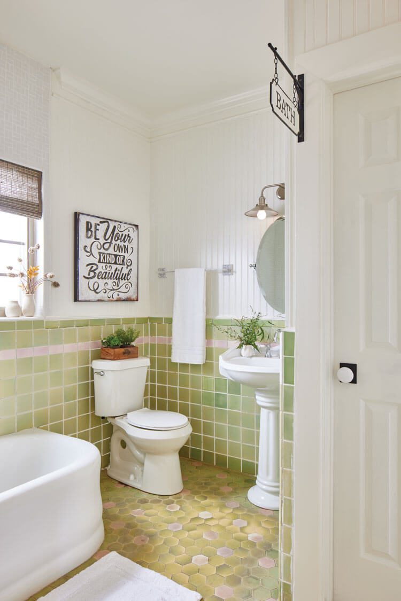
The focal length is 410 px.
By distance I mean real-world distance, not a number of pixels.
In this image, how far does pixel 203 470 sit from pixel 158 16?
283 centimetres

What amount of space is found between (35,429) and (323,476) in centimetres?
172

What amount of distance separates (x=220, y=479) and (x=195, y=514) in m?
0.48

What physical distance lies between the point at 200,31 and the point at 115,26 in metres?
0.46

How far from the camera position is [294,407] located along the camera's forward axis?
1556mm

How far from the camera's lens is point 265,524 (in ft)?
7.41

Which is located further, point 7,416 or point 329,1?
point 7,416

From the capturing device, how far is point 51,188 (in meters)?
2.63

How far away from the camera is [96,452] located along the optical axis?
214 centimetres

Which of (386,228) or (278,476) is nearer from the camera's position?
(386,228)

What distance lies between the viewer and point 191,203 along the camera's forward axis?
317 cm

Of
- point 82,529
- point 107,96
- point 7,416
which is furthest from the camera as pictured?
point 107,96

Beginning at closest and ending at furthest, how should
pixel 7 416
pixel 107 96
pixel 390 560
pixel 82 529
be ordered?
pixel 390 560 < pixel 82 529 < pixel 7 416 < pixel 107 96

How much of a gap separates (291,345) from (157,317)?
1892 millimetres

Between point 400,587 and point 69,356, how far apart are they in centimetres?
214

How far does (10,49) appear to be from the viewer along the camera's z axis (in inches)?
93.9

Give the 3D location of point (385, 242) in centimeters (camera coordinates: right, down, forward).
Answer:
(66, -21, 146)

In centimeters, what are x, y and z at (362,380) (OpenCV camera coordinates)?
(59, 29, 149)

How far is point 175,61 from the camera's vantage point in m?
2.52

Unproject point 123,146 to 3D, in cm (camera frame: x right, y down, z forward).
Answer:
(-59, -118, 316)

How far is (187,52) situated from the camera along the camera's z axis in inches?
95.5

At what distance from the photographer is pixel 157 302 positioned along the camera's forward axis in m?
3.35

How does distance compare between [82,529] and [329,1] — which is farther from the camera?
[82,529]
